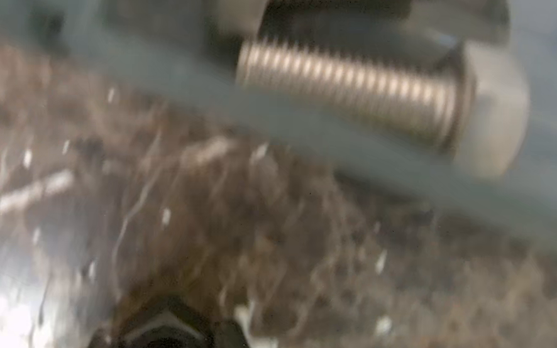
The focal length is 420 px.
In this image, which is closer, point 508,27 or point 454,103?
point 454,103

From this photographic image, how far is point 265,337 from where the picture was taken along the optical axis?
0.353 feet

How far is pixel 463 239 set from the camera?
0.380ft

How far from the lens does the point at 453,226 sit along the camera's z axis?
0.378 ft

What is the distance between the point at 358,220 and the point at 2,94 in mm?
89

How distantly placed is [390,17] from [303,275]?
59mm

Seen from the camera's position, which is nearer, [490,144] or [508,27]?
[490,144]

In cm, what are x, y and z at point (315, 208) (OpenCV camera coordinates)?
(0.8, 0.7, 10.7)

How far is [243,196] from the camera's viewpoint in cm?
10.3

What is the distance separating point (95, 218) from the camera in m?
0.10

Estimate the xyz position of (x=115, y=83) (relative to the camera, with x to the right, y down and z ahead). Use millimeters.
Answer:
(-38, -20, 94)

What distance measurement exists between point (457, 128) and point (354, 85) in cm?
1.8

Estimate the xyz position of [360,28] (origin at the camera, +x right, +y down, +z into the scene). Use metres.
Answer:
(0.018, -0.032, 0.102)

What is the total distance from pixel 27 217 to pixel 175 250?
3.6 centimetres

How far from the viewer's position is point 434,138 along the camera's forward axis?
0.284 feet

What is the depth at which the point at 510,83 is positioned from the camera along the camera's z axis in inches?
3.31

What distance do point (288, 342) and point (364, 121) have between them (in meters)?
0.05

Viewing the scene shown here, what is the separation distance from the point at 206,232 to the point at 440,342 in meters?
0.06

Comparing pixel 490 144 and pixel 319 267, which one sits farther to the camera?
pixel 319 267

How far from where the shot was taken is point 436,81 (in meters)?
0.09

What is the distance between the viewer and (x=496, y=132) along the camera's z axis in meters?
0.08
